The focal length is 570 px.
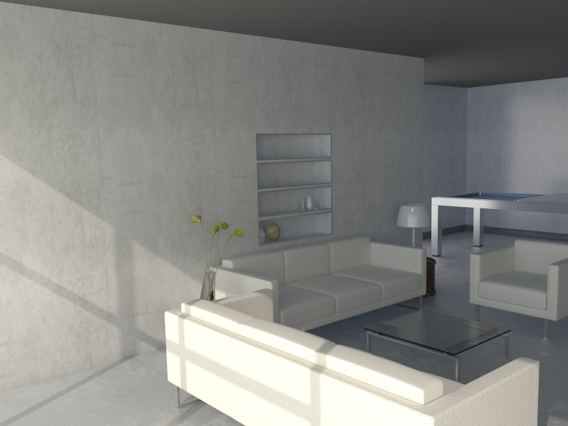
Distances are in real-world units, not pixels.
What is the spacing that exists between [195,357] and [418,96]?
14.3 feet

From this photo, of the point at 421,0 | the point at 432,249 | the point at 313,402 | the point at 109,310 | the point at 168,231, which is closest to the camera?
the point at 313,402

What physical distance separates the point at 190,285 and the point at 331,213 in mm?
1702

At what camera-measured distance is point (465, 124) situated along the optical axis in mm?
10085

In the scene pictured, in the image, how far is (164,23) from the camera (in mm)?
4330

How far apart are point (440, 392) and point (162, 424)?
174 cm

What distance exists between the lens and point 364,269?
549cm

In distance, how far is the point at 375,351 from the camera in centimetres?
434

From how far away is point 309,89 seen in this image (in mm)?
5356

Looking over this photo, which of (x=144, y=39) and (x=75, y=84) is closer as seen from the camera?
(x=75, y=84)

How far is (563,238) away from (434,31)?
5.47m

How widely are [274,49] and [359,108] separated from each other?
1210 mm

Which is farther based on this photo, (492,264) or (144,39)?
(492,264)

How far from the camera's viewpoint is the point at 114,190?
4153mm

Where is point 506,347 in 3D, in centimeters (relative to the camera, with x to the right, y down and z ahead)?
(161, 97, 419)

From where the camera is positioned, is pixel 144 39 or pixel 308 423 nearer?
pixel 308 423

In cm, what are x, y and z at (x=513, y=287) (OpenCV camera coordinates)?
(187, 61, 473)

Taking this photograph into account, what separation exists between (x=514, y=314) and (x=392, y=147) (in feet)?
6.92

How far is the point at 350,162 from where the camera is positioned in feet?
19.0

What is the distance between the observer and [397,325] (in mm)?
4348

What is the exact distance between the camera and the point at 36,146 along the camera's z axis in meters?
3.77

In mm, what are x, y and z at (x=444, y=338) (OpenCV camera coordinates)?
(1127, 880, 4052)

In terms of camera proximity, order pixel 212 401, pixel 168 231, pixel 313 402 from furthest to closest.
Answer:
pixel 168 231, pixel 212 401, pixel 313 402
